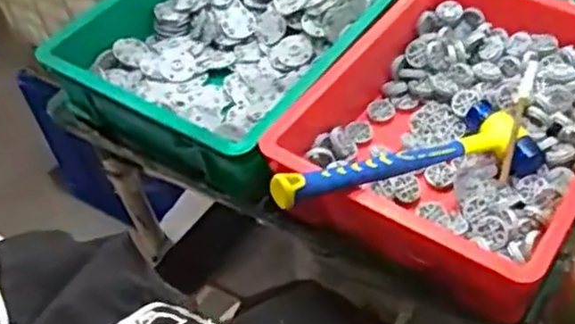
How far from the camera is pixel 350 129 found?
0.69 meters

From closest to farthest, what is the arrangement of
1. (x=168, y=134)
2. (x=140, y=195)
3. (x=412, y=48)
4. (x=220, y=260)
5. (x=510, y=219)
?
(x=510, y=219)
(x=168, y=134)
(x=412, y=48)
(x=140, y=195)
(x=220, y=260)

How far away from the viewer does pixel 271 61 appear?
750 millimetres

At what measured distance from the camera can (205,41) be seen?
30.43 inches

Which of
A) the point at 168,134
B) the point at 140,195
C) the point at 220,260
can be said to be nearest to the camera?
the point at 168,134

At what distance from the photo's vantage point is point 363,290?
0.62 m

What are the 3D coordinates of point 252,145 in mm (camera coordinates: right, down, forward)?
(-30, -14, 593)

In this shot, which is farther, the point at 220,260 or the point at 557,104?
the point at 220,260

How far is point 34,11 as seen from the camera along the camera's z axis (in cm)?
120.0

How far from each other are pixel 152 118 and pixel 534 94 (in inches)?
14.52

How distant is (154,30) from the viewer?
0.79 meters

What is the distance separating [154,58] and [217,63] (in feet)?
0.23

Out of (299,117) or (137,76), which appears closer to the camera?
(299,117)

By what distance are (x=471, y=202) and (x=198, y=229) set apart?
1.489 ft

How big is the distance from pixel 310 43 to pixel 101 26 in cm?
22.4

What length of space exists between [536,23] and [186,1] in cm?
40.0

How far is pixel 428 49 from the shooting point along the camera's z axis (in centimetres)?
72.1

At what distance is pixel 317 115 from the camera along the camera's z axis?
632 mm

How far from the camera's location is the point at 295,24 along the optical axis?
751 mm

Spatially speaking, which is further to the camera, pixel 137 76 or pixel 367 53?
pixel 137 76

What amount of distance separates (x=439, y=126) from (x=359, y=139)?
3.36 inches

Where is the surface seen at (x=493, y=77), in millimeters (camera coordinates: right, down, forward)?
(222, -92, 695)

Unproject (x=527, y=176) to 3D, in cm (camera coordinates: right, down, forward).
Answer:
(22.8, 1.3, 60.7)
